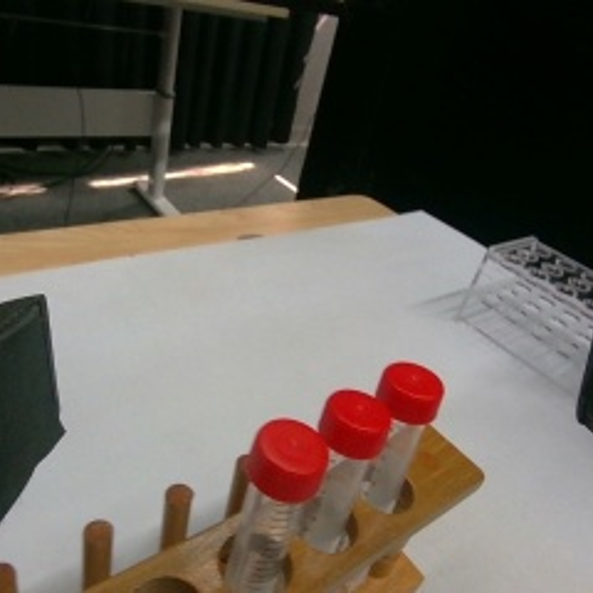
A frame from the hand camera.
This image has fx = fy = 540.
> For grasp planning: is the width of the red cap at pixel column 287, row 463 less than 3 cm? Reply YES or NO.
YES
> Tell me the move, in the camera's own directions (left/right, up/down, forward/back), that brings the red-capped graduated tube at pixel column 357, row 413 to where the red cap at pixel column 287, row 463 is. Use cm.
Left 2.1 cm / down 0.8 cm / back 2.2 cm
